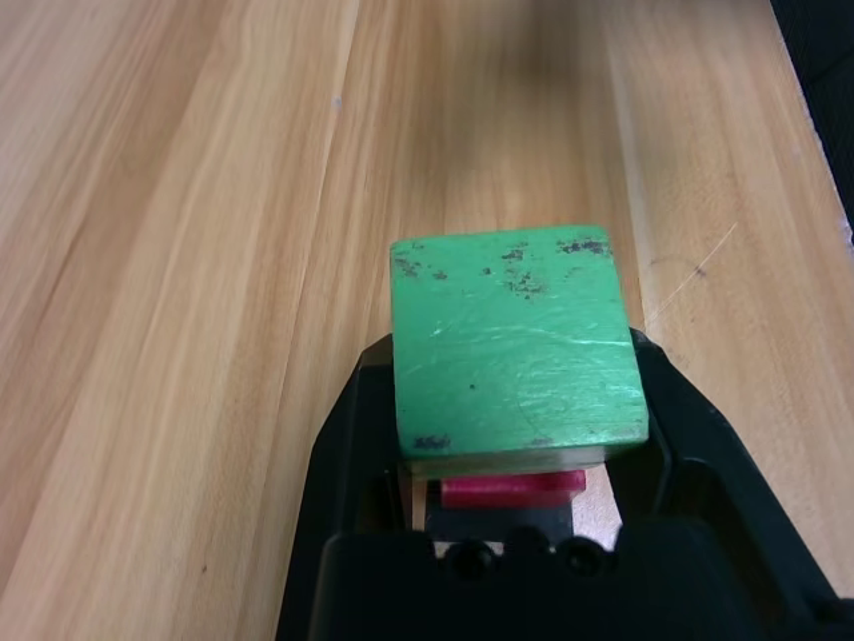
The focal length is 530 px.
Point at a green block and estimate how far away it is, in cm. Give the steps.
Location: (517, 379)
Endpoints: (395, 361), (630, 343)
Size in the image = √((630 - 395)² + (361 - 343)²) = 236 px
Actual size ≈ 4.3 cm
Distance from the camera = focal length × actual size / size in the image = 530 × 4.3 / 236 = 9.7 cm
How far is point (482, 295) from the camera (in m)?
0.103
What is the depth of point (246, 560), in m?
0.171
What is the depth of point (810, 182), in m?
0.232
